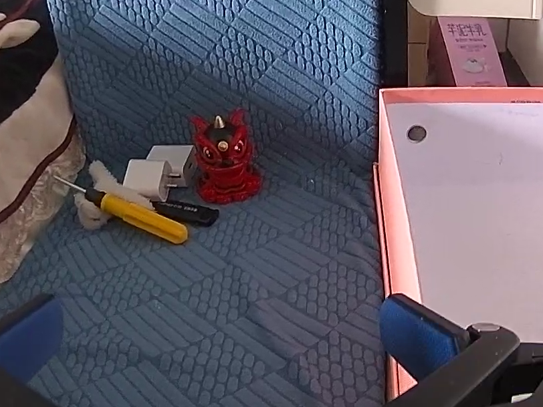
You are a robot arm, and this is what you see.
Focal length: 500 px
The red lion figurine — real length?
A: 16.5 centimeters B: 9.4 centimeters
B
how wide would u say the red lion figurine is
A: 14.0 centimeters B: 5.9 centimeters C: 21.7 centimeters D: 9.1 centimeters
B
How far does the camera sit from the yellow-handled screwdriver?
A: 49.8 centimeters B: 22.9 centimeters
A
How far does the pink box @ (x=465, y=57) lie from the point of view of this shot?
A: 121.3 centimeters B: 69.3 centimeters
A
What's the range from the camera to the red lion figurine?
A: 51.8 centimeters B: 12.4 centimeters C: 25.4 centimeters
A
